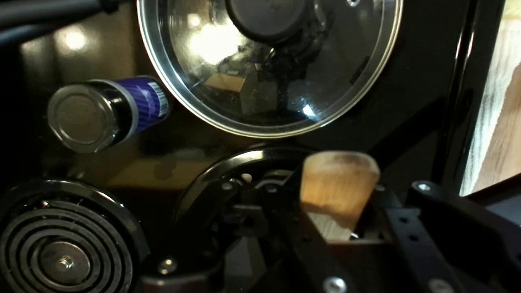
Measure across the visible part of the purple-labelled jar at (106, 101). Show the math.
True size ≈ 4.2 cm
Edges: (97, 79), (122, 141)
Apparent size = sqrt((122 - 97)^2 + (141 - 79)^2) = 67 px
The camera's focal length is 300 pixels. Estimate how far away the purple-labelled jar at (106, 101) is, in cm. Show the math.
Distance from the camera = focal length * true size / apparent size = 300 * 4.2 / 67 = 18.8 cm
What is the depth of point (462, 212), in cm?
10.7
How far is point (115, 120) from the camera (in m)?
0.188
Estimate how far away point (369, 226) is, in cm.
9.7
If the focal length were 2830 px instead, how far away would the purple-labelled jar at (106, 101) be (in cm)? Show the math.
Distance from the camera = focal length * true size / apparent size = 2830 * 4.2 / 67 = 177.4 cm
